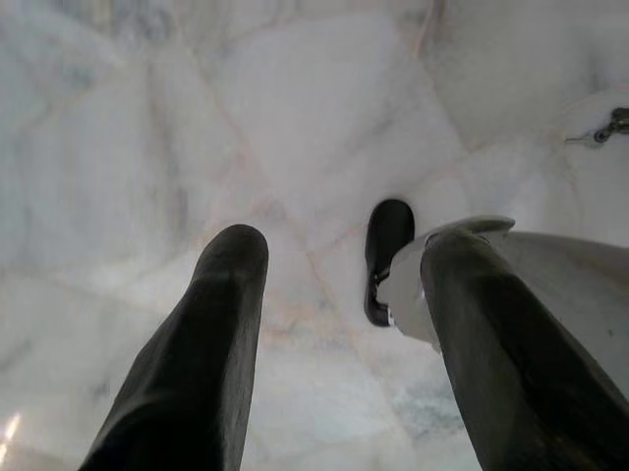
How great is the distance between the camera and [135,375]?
0.061m

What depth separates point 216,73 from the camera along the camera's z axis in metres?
0.630

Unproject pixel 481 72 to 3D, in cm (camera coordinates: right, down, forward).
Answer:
(24.7, -24.3, 60.0)

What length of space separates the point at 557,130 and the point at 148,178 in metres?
0.645

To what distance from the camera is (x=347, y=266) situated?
639mm

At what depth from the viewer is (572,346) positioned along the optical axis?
63mm

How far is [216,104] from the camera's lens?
2.083 feet

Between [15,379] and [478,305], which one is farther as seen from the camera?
[15,379]

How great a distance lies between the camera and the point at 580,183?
1.977 feet

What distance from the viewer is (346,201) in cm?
63.1

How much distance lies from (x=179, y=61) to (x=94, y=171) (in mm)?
230

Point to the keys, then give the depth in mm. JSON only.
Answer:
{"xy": [613, 127], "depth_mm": 592}

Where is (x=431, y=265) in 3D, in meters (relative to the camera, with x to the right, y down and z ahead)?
(0.029, 0.008, 0.099)

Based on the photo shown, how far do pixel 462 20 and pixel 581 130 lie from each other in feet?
0.801

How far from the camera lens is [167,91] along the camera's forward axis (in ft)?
2.102

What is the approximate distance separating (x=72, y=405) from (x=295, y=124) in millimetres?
633

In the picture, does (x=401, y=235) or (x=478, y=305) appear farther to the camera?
(x=401, y=235)

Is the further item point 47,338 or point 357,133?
point 47,338
